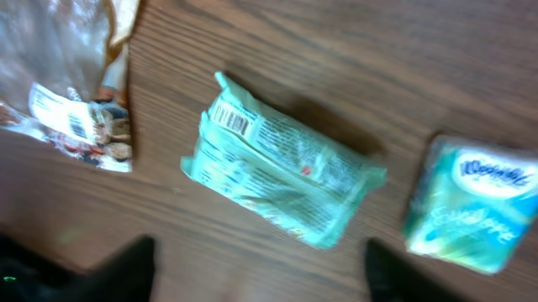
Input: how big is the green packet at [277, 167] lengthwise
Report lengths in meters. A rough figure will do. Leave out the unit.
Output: 0.12
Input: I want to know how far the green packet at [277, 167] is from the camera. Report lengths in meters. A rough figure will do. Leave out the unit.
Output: 0.18
